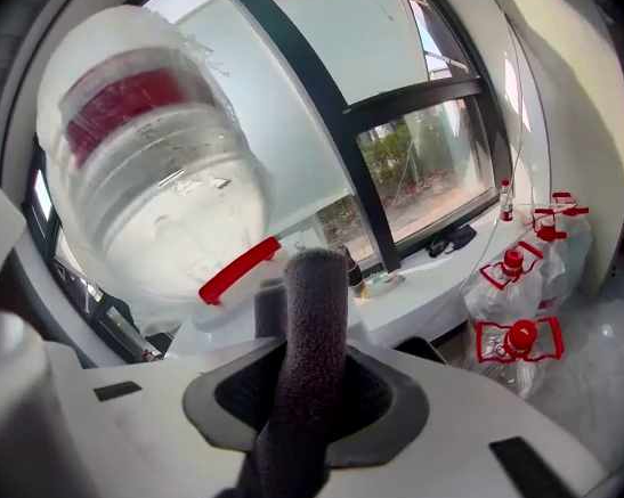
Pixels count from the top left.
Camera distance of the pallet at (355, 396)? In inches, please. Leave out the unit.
Can't see any pallet.
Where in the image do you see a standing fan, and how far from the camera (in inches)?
No standing fan visible.
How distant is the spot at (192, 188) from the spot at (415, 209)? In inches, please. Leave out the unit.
40.6
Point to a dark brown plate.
Dark brown plate not visible.
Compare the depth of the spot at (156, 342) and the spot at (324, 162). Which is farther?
spot at (156, 342)
